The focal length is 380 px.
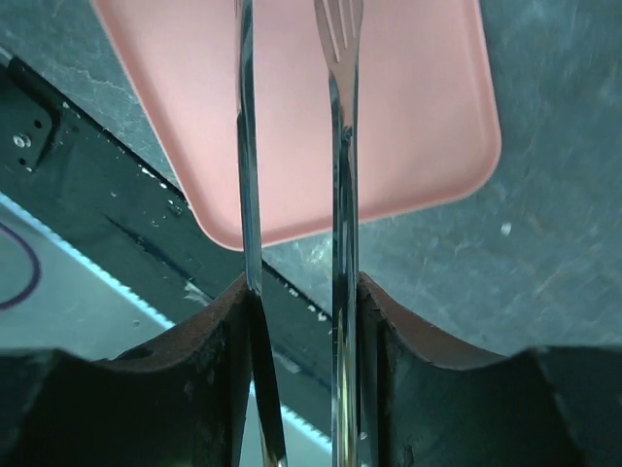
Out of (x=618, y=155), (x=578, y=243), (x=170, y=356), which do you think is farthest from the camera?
(x=578, y=243)

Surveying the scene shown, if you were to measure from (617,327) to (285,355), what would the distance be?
26.5cm

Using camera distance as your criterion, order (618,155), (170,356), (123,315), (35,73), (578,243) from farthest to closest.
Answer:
(123,315) → (35,73) → (578,243) → (618,155) → (170,356)

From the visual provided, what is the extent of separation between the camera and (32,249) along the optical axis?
0.359 m

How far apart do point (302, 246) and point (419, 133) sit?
0.122 meters

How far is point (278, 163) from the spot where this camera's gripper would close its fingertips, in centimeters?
14.6

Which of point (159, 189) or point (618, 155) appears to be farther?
point (159, 189)

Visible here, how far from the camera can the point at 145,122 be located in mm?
285

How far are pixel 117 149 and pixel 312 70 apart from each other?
16.7 centimetres

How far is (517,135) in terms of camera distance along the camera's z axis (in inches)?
9.43

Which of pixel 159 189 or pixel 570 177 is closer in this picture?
pixel 570 177

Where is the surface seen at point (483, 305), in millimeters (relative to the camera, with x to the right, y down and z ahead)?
(136, 55, 295)

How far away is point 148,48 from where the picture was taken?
0.259 m

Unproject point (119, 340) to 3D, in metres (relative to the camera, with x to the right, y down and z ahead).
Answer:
(-0.195, 0.108, 0.388)

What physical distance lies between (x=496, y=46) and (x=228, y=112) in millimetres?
174

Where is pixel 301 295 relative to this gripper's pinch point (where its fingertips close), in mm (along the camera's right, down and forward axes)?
(-4, 34, 176)

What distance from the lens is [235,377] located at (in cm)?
9.3

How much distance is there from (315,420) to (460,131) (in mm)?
303

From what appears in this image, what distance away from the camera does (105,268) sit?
35.0 cm

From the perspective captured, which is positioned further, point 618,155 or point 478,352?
point 618,155

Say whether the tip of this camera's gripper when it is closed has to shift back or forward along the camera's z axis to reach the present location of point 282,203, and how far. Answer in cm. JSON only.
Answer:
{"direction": "forward", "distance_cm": 13.9}

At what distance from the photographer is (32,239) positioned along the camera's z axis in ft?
1.162

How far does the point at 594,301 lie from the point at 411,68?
0.214 meters

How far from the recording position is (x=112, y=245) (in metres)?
0.338

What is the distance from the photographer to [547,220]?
258 mm

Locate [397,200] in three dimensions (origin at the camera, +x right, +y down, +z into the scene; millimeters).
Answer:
(62, -24, 268)

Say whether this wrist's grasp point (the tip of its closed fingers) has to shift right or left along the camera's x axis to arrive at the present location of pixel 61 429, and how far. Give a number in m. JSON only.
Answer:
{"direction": "left", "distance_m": 0.020}
